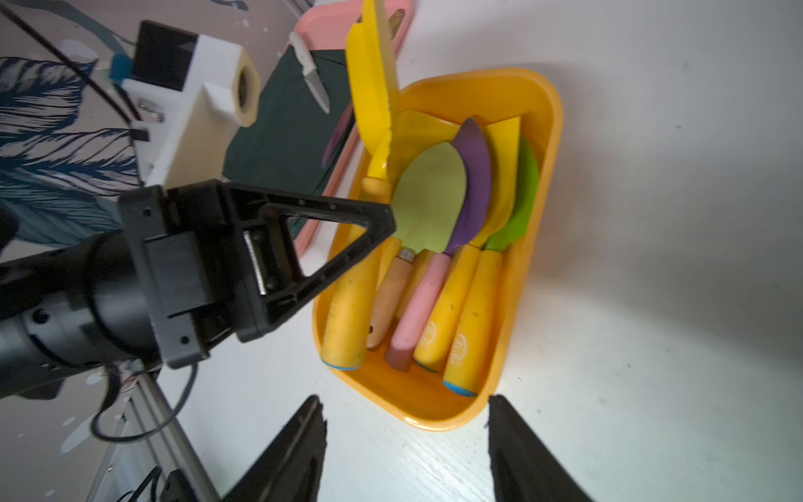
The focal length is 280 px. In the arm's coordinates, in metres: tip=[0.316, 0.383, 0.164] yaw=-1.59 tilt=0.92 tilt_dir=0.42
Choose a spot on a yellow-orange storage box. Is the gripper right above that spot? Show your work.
Yellow-orange storage box: at (434, 418)
Where the gripper would land: (484, 385)
Gap right in the image ≈ -0.028 m
Gap up in the image ≈ -0.018 m
Image right, in the arm's axes = (cos(yaw), sin(yaw)) = (cos(-1.59), sin(-1.59)) = (-0.019, -1.000)
Image up, in the arm's axes = (-sin(yaw), cos(yaw)) = (1.000, -0.019)
Move = gap right × image right + gap up × image up = -0.028 × (-0.019, -1.000) + (-0.018) × (1.000, -0.019) = (-0.017, 0.028) m
Target = tip + move = (0.316, 0.383) + (-0.017, 0.028) = (0.299, 0.411) m
Length of the move = √((-0.017)² + 0.028²) = 0.033 m
Lined up (within 0.02 m)? 0.033 ≥ 0.02, so no
